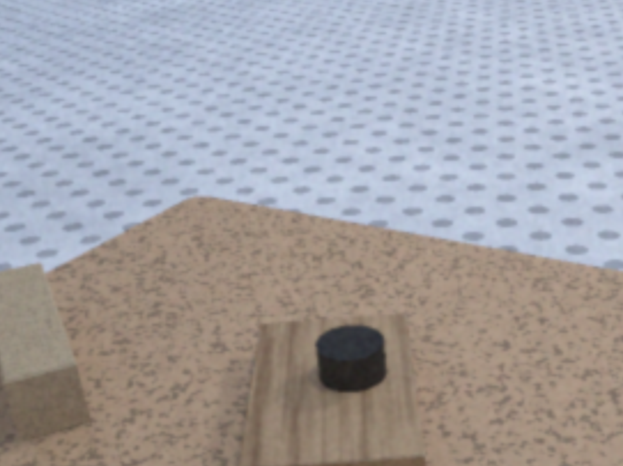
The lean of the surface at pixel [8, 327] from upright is 89°.
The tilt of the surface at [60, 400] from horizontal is 90°.
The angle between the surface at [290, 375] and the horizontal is 0°.
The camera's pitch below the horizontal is 23°.
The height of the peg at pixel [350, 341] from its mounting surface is 0.010 m.
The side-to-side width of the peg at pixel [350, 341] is 0.019 m.
